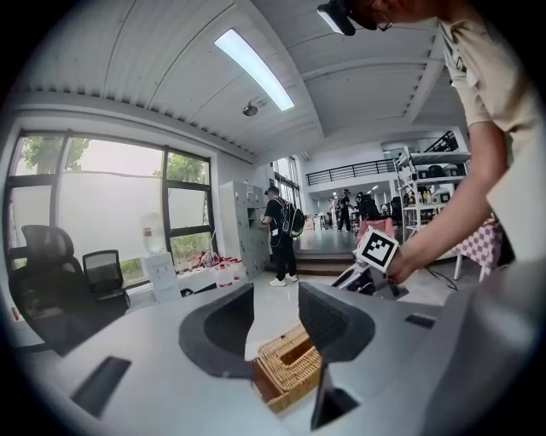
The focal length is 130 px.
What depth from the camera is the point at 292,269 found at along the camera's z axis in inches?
83.18

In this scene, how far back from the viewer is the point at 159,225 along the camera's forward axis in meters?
1.263

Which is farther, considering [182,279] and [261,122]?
[261,122]

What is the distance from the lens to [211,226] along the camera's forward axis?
2.517m

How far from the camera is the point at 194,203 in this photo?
7.564 ft

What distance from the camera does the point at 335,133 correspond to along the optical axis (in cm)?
233.9

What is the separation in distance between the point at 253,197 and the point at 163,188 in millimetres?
1702

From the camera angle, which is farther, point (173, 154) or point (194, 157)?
point (194, 157)

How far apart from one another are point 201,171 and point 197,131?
84.1 centimetres

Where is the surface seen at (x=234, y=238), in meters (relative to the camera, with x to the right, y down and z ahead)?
(-0.732, 0.358, 2.242)

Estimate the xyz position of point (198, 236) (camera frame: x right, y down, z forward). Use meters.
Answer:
(-1.499, 0.339, 2.293)

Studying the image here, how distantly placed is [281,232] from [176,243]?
1.822 metres

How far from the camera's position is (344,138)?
229.7cm

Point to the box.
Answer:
[287, 369]

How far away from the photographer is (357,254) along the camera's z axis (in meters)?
0.224

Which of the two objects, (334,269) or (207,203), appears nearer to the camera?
(334,269)

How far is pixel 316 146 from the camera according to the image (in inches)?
104.76

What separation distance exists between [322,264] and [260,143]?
308.6 centimetres
